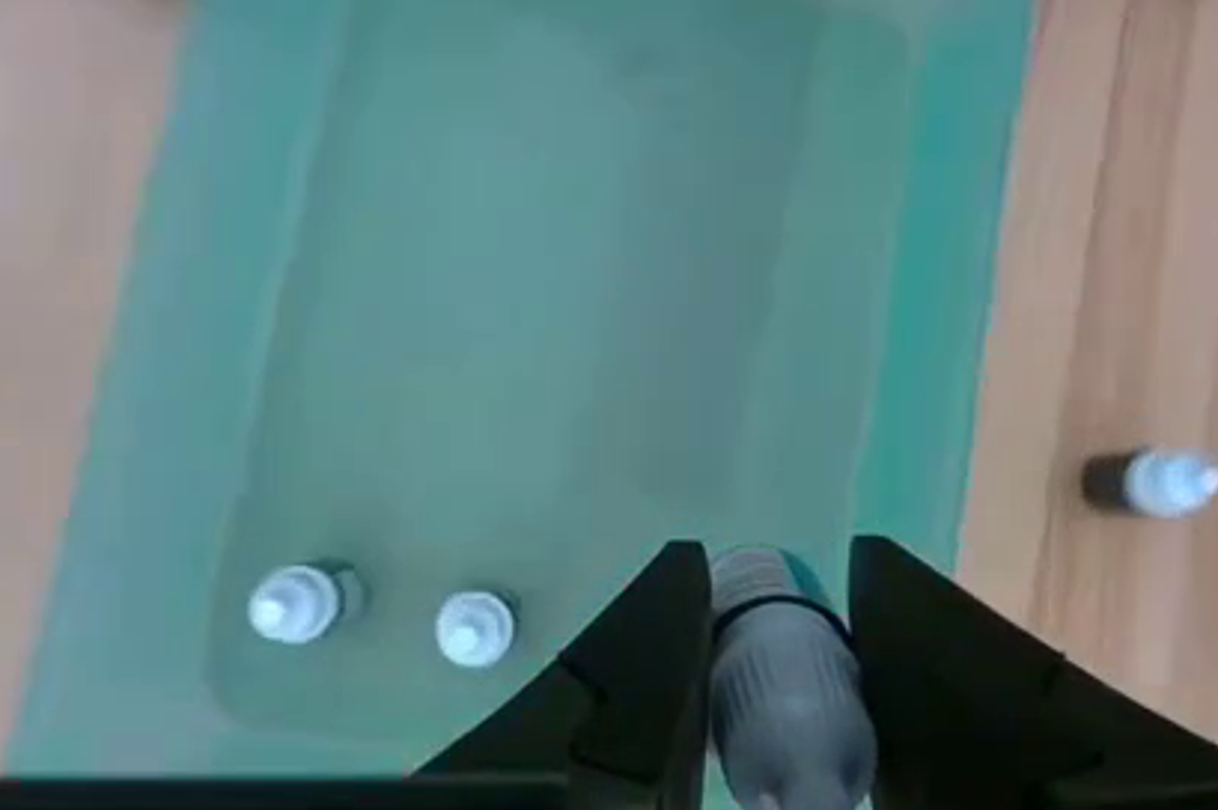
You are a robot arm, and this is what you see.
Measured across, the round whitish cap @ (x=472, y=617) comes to 17 millimeters.
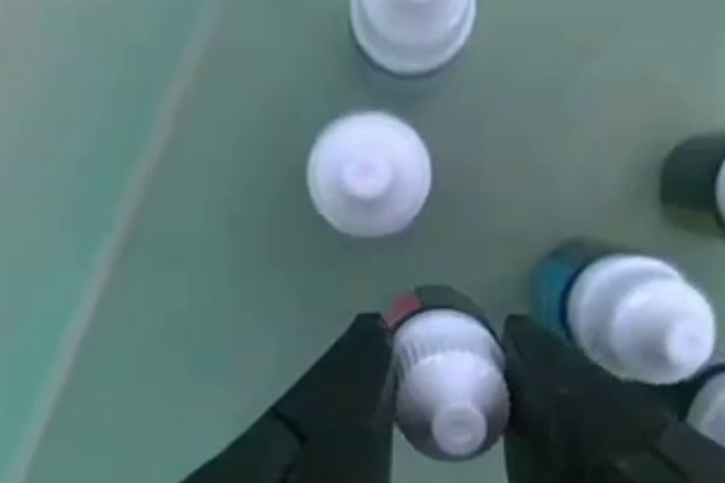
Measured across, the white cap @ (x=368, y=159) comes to 18 millimeters.
